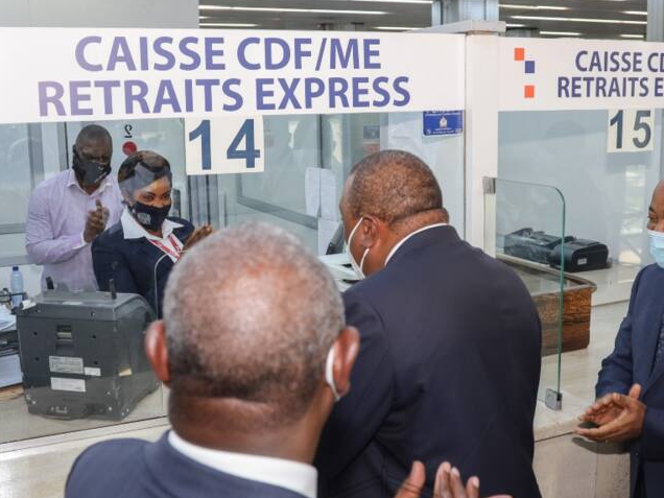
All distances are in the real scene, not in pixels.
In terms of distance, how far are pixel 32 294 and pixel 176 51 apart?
0.80 m

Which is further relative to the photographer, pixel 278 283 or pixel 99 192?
pixel 99 192

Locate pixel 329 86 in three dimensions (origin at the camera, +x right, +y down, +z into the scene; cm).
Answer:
(-1, -46, 237)

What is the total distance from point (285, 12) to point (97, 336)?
10.4 meters

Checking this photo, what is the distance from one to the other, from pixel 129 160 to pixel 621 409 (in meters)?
1.68

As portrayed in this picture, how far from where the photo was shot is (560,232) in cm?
234

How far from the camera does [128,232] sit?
2.73 m

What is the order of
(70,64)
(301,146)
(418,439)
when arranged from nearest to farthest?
(418,439)
(70,64)
(301,146)

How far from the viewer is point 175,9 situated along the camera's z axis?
227 inches

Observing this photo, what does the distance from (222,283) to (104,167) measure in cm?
238

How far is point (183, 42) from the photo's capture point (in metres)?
2.19

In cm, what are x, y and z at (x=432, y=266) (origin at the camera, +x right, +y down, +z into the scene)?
(19, 3, 157)

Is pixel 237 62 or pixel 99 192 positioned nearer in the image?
pixel 237 62

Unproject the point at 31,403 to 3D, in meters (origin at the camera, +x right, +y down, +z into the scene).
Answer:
(-0.80, 0.42, 2.31)

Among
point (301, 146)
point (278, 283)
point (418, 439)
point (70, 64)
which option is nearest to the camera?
point (278, 283)

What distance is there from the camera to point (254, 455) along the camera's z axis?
827 mm

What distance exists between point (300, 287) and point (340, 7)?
448 inches

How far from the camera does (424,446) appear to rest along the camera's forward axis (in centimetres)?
152

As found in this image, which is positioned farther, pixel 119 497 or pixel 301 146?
pixel 301 146

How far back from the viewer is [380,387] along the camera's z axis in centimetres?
145

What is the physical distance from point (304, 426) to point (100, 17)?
526 centimetres

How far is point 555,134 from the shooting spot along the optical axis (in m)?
3.64

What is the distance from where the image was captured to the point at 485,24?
8.33 feet
